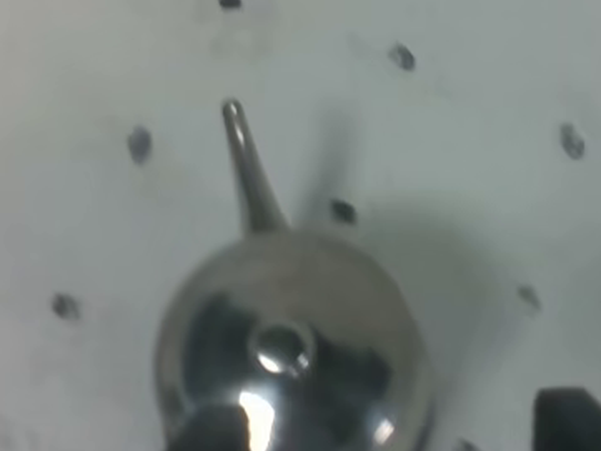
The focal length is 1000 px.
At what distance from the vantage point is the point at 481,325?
1.217 ft

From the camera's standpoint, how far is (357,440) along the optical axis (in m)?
0.27

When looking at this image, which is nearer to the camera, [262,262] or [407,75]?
[262,262]

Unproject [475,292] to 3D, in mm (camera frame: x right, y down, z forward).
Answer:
(66, 25, 375)

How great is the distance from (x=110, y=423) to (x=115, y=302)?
4.5 cm

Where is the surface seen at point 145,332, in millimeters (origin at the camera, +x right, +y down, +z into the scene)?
(-57, 39, 377)

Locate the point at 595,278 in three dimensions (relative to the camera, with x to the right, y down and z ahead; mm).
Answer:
(111, 20, 374)

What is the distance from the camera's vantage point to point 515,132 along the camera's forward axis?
0.39 meters

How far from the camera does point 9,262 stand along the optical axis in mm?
389

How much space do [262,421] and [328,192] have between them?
14.2 cm

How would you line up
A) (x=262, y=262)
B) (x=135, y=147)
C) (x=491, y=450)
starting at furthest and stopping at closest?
1. (x=135, y=147)
2. (x=491, y=450)
3. (x=262, y=262)

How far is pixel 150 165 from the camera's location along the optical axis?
0.40 metres

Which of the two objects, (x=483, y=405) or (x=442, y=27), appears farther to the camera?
(x=442, y=27)

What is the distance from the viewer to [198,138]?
401 mm

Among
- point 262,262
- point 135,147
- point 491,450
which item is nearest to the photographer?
point 262,262

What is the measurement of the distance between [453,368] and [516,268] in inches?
1.79

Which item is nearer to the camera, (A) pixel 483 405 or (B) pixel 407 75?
(A) pixel 483 405

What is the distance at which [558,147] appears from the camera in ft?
1.28

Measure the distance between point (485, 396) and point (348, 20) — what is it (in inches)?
6.40

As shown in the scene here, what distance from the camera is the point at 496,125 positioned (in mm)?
396

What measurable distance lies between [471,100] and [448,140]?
0.79 inches

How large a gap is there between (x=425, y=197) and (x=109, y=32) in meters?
0.15

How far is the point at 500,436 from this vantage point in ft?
1.17
